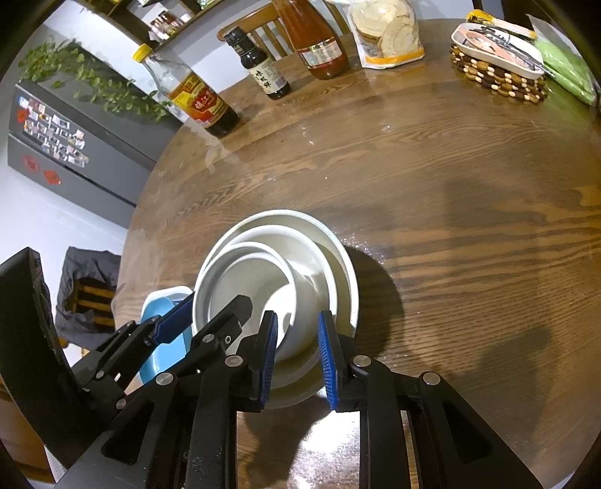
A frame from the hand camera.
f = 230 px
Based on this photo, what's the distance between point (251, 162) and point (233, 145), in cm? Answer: roughly 8.1 cm
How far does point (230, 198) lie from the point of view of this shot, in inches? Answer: The depth is 11.8 in.
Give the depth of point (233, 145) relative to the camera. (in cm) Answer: Depth: 34.8 cm.
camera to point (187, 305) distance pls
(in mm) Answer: Its depth is about 156 mm.
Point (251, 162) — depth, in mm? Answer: Roughly 305 mm from the viewpoint.
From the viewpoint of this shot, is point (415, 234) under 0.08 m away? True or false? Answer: false
